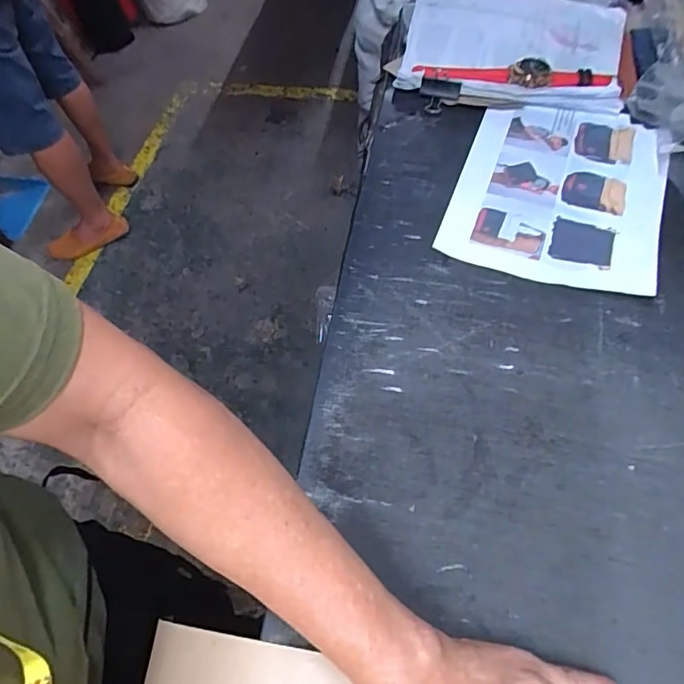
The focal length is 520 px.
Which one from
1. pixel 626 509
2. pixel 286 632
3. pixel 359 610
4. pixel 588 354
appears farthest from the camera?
pixel 588 354

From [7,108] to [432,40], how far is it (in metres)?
1.218

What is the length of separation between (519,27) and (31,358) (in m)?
0.767

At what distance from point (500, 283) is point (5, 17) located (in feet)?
5.030

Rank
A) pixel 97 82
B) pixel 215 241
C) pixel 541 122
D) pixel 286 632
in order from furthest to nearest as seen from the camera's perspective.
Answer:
pixel 97 82
pixel 215 241
pixel 541 122
pixel 286 632

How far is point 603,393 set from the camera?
0.459m

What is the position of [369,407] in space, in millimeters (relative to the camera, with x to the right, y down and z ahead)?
(24, 58, 457)

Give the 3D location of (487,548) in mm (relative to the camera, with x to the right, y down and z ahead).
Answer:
(112, 159, 397)

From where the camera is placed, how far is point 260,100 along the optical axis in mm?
2176

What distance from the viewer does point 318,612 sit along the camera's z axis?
0.300 metres

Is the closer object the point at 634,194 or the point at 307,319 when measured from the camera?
the point at 634,194

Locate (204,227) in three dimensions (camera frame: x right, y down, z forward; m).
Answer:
(-0.481, -0.400, 1.807)

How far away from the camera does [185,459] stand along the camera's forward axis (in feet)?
0.916

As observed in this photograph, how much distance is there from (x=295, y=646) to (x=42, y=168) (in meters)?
1.687

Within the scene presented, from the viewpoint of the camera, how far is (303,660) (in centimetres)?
35.9

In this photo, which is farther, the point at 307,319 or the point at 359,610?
the point at 307,319

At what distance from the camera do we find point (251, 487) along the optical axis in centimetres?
29.6

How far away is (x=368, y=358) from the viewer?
1.583ft

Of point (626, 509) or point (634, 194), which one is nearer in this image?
point (626, 509)

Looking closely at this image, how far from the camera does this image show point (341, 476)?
16.84 inches

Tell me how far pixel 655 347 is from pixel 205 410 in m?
0.416

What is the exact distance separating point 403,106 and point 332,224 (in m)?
1.113

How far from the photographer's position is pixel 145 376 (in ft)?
0.922
